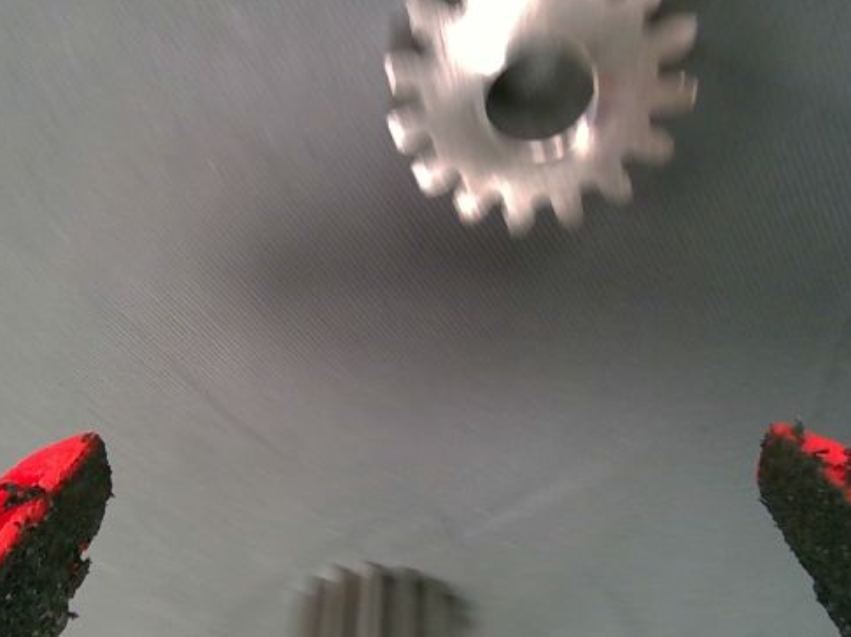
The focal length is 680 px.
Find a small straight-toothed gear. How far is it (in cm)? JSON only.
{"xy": [545, 6], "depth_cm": 8.7}
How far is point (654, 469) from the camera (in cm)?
16.3
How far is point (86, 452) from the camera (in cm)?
8.8
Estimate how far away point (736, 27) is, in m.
0.108
